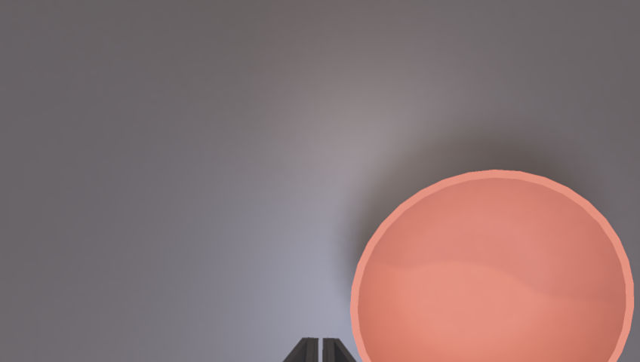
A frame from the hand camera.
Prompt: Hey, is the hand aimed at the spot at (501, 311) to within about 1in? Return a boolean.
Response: False

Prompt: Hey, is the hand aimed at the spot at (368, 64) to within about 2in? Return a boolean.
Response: False

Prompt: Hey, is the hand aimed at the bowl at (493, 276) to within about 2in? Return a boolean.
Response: False

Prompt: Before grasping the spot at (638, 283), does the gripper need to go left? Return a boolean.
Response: False

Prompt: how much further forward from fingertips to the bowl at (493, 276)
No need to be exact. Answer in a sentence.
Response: For the fingertips to be even with the bowl at (493, 276), the arm must advance 8cm.

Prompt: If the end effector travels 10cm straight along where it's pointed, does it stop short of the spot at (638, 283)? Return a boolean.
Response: False

